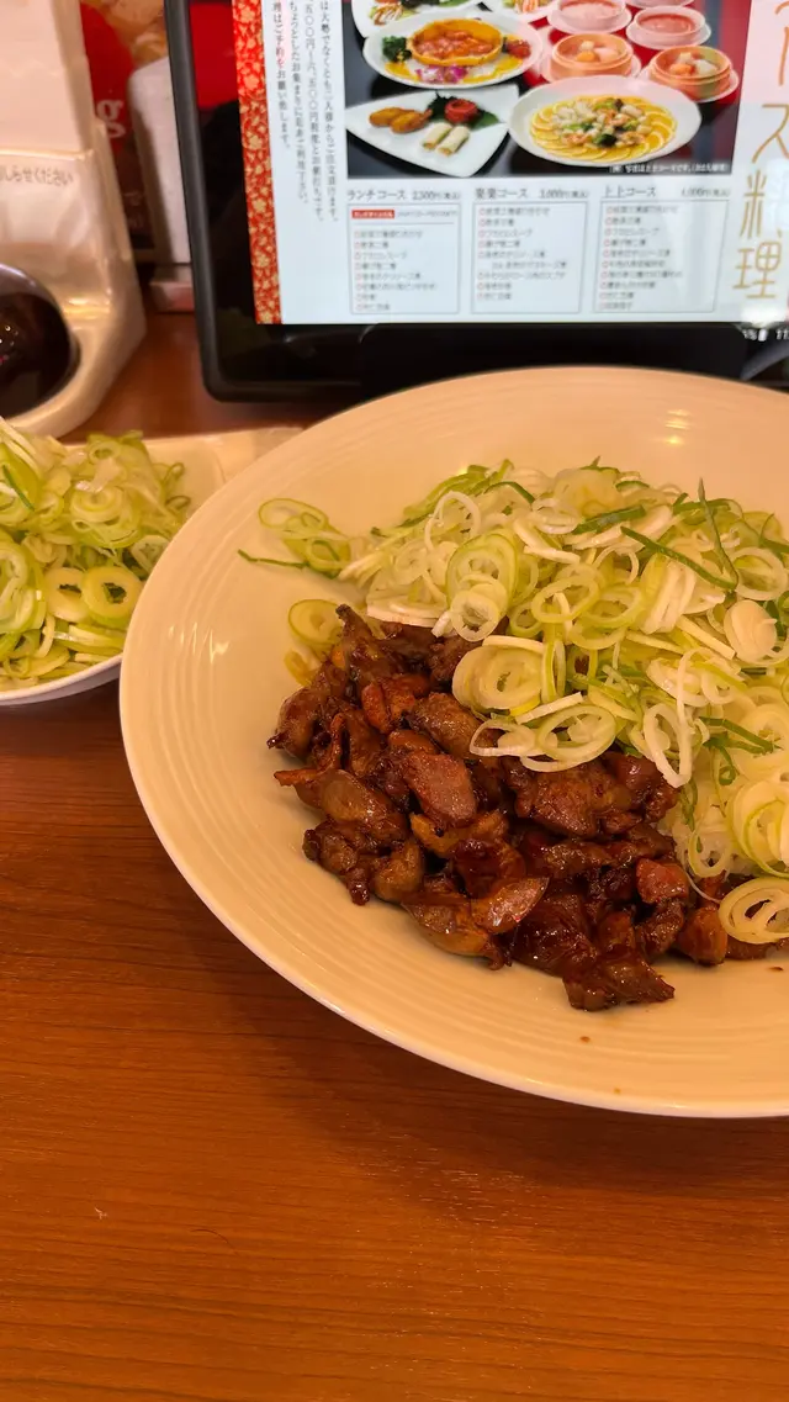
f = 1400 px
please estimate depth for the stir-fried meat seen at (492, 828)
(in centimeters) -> 40.4 centimeters
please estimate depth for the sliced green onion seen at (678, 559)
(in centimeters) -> 43.2 centimeters
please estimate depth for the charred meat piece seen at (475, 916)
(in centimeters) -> 38.0 centimeters
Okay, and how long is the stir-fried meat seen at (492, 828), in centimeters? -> 15.4 centimeters
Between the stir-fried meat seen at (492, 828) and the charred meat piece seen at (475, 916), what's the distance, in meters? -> 0.033 meters
